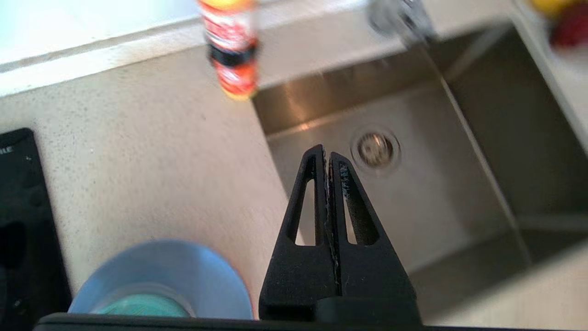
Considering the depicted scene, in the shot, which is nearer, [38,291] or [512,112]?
[38,291]

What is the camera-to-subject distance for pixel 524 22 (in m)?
0.54

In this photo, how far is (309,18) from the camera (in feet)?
1.65

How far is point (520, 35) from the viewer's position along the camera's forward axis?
1.778 ft

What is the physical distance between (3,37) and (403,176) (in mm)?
684

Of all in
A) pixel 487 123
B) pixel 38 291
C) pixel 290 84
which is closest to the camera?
pixel 38 291

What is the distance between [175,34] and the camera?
427 mm

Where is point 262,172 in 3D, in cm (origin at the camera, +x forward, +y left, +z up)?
(42.9, 4.7, -0.4)

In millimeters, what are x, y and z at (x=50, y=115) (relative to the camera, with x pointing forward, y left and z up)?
(416, 345, 76)

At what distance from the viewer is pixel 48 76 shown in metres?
0.41

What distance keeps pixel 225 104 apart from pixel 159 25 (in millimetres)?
135

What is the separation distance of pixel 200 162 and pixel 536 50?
23.91 inches

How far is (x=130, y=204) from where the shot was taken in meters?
0.40

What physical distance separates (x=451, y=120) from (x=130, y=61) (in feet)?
2.23

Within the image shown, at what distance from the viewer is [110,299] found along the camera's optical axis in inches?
13.36

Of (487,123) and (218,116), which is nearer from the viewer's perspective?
(218,116)

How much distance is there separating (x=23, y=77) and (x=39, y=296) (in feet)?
0.94

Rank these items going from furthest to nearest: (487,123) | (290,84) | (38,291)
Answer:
(487,123)
(290,84)
(38,291)

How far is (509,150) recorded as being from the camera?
63.4cm

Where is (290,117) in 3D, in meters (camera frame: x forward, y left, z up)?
(0.599, 0.010, 0.104)

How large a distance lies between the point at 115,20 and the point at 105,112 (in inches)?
5.02

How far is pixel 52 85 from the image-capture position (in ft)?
1.40
